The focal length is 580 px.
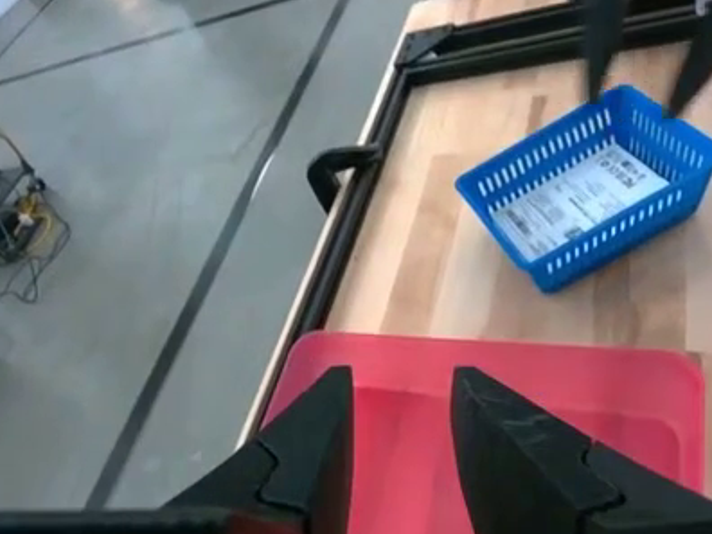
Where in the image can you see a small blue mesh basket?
(596,182)

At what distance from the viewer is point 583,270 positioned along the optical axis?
1.382ft

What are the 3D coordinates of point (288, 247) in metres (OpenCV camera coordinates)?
(-0.225, -0.064, 1.941)

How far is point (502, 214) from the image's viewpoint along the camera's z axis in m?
0.475

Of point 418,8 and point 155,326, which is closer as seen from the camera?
point 418,8

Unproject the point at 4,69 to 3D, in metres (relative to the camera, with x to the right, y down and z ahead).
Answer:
(-2.704, -1.519, 4.467)

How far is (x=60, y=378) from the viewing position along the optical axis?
2006 millimetres

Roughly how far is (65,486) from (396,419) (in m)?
1.644

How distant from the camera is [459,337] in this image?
0.441 meters

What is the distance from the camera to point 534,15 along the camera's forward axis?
0.621 metres

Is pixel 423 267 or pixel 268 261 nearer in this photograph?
pixel 423 267

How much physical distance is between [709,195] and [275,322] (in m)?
1.431

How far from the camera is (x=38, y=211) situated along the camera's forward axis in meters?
2.779

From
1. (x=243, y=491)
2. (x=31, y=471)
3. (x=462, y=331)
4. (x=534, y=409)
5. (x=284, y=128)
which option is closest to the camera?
(x=243, y=491)

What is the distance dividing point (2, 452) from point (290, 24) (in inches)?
90.36

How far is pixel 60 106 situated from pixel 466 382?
4.053 m

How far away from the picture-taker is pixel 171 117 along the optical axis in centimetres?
287.6

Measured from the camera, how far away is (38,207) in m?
2.809
